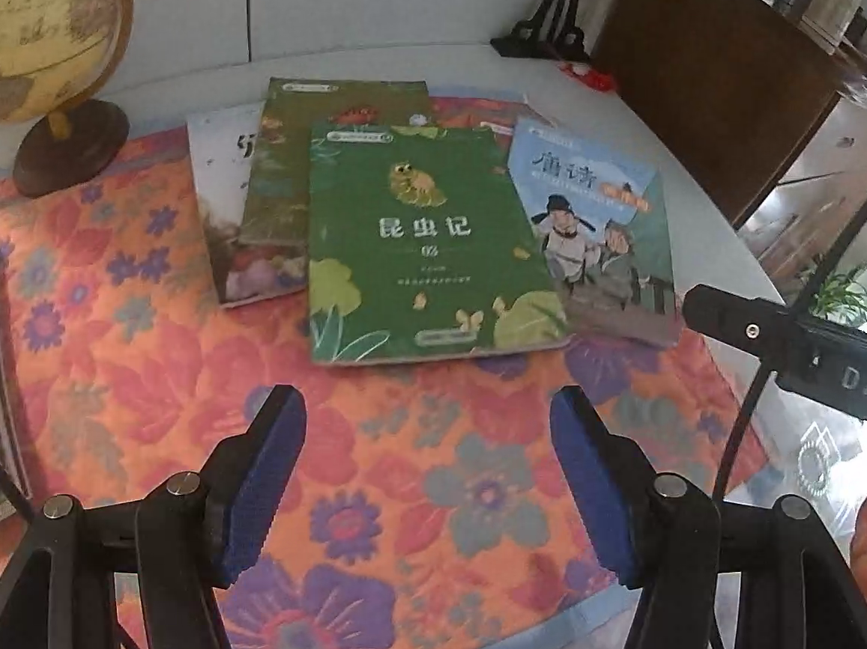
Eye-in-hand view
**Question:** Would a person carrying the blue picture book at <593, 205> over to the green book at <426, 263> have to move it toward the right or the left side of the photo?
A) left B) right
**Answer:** A

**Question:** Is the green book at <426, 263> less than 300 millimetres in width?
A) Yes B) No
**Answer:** A

